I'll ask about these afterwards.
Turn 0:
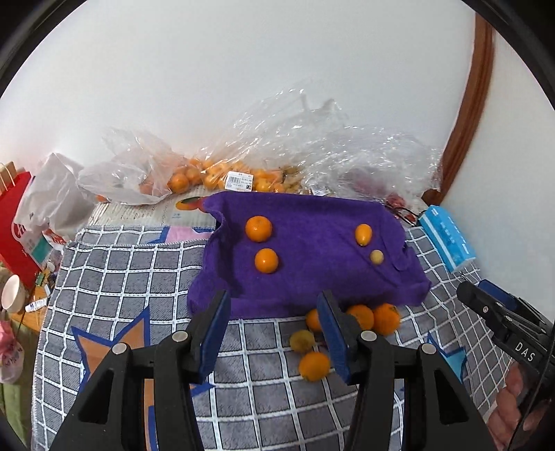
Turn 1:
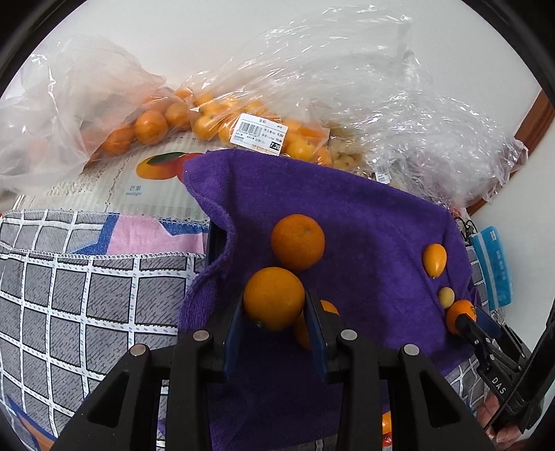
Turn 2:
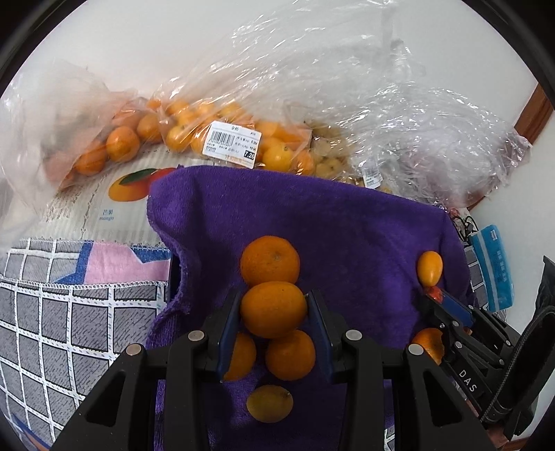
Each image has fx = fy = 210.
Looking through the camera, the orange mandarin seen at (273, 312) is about 10.1 centimetres away.
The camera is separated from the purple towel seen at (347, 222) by 20.2 centimetres.
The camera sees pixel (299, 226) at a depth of 18.4 centimetres.
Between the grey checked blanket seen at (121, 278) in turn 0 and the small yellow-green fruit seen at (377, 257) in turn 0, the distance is 39.8 centimetres.
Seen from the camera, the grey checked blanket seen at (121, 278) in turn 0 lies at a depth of 24.8 centimetres.
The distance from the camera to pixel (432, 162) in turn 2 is 18.6 centimetres.
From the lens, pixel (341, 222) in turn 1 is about 20.2 centimetres away.
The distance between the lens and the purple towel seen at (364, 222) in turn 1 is 21.3 centimetres.
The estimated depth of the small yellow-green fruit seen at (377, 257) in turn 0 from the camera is 32.3 centimetres.
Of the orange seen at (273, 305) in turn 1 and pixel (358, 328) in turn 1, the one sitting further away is pixel (358, 328) in turn 1.
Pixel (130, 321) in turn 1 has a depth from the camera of 11.1 centimetres.
